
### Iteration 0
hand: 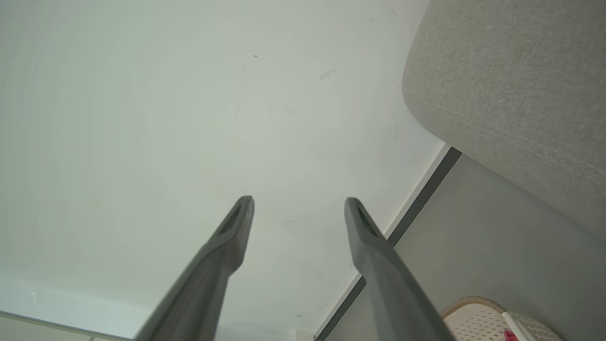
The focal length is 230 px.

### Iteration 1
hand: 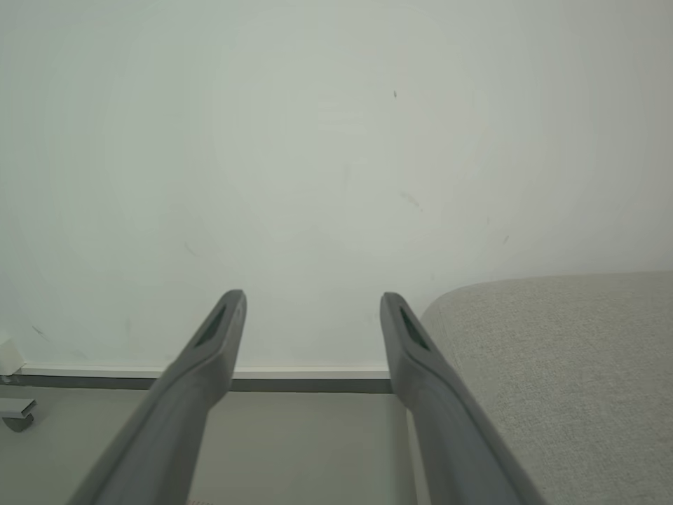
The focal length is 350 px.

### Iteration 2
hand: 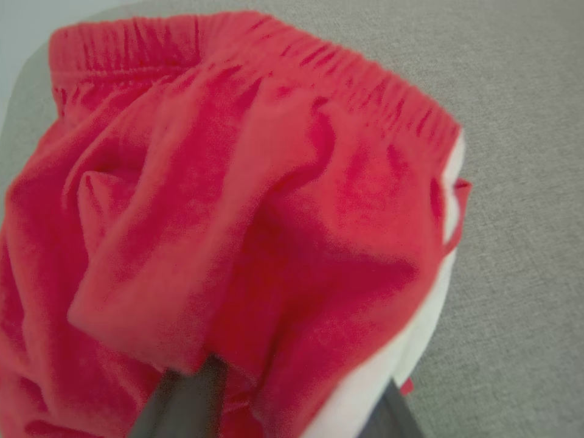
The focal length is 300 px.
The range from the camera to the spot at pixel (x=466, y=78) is 14.8 cm.
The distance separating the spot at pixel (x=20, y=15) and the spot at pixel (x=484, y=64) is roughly 43.4 cm.
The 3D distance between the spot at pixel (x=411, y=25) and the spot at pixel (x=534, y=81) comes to 6.9 cm.
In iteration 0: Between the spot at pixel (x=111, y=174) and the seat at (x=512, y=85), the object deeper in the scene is the spot at pixel (x=111, y=174).
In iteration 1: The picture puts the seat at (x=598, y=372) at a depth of 29.2 cm.
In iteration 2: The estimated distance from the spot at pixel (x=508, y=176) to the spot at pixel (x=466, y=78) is 5.3 cm.
